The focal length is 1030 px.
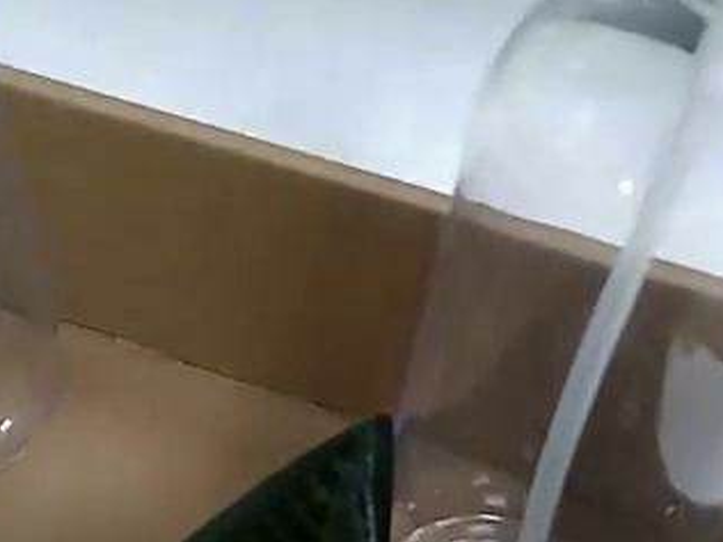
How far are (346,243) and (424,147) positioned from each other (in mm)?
91

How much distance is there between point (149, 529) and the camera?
0.575 feet

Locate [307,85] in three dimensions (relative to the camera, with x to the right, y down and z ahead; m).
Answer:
(-0.013, -0.047, 0.271)

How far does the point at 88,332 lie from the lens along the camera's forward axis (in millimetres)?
202

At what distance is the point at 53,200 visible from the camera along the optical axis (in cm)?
18.1

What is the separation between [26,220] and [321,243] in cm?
4.8

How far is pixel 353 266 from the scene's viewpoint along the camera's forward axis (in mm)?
171

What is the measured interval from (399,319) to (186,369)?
0.153 feet

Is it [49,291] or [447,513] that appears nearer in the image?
[447,513]

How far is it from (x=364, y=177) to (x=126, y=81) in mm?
123

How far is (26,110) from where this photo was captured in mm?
171

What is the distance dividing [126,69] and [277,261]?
0.11 metres

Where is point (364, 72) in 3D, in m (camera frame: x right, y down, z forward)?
(0.001, -0.053, 0.278)

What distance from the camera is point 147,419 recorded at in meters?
0.19

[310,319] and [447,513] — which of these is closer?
[447,513]

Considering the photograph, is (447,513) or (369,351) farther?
(369,351)

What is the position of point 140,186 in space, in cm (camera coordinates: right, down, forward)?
(-3.6, -1.4, 17.5)

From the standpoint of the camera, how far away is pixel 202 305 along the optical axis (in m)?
0.19

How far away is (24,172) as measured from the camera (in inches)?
6.98

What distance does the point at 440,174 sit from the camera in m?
0.25
